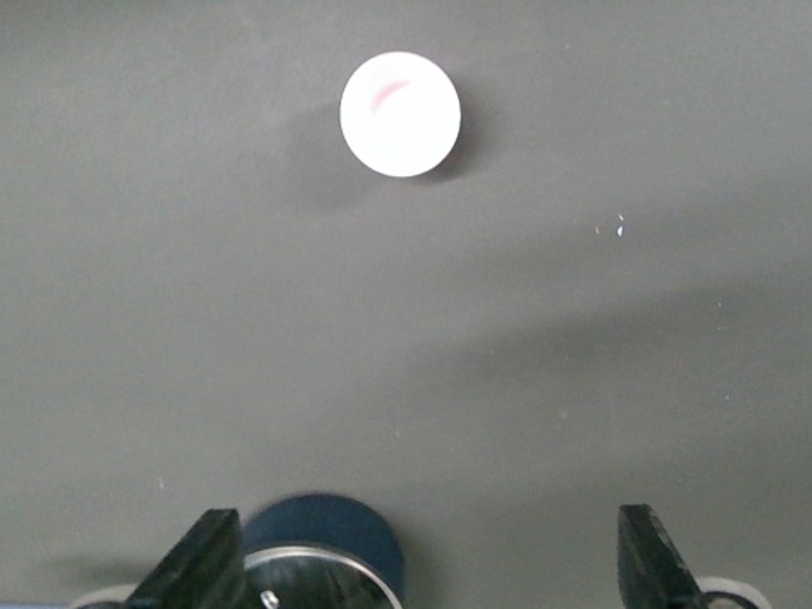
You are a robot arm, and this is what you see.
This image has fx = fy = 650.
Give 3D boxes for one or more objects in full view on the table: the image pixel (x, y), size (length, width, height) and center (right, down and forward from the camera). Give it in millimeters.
- white round cap: [401, 113]; [77, 73, 78]; [-2, -133, 458] mm

